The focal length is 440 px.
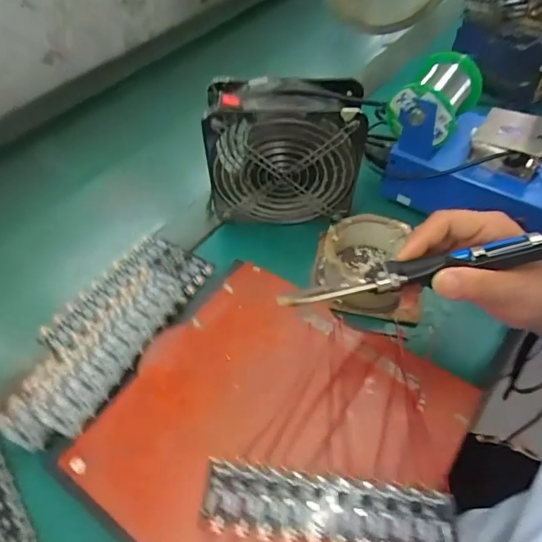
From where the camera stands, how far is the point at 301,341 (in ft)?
1.219

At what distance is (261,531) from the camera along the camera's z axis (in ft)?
0.923

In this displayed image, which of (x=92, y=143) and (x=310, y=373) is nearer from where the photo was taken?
(x=310, y=373)

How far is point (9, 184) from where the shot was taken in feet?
1.943

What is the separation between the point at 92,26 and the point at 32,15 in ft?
0.394

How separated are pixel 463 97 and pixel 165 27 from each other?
2.211 ft

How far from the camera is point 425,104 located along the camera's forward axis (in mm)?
421

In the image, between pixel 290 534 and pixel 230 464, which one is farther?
pixel 230 464

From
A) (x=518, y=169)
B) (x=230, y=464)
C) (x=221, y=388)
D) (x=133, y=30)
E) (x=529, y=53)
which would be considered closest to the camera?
(x=230, y=464)

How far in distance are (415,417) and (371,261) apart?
0.179 meters

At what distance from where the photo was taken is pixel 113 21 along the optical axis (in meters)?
0.791

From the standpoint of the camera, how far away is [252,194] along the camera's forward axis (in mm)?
464

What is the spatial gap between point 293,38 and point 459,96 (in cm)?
49.7

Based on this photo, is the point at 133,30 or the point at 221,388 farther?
the point at 133,30

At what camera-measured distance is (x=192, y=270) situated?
456 mm

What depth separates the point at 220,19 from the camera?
817mm

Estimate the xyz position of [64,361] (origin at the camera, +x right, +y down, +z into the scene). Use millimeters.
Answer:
(-174, 76, 365)

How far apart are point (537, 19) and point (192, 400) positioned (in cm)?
63.1

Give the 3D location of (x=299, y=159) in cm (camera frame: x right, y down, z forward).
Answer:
(2.8, -10.7, 42.2)

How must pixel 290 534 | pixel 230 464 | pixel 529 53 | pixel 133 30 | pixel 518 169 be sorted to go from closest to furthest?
pixel 290 534
pixel 230 464
pixel 518 169
pixel 529 53
pixel 133 30

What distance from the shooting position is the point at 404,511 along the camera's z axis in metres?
0.292

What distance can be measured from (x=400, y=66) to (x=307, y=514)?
2.260ft

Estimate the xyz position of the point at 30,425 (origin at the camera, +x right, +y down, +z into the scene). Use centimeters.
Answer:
(-19.7, 12.6, 35.3)
